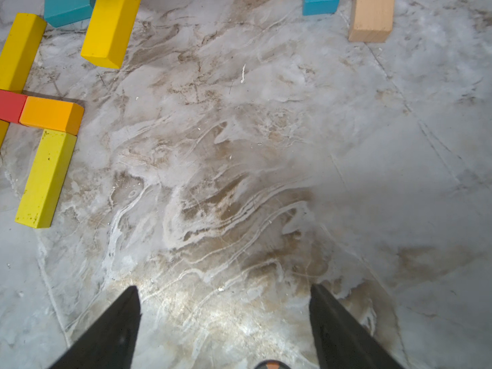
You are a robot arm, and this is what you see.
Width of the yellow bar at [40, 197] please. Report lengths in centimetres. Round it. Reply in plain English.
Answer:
Maybe 3cm.
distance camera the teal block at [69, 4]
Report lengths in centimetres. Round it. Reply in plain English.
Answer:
Close to 25cm.
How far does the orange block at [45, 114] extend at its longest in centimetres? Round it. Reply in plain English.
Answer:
I'd guess 6cm.
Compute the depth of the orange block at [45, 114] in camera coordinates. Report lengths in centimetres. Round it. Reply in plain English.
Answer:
About 23cm.
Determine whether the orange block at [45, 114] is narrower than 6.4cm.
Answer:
yes
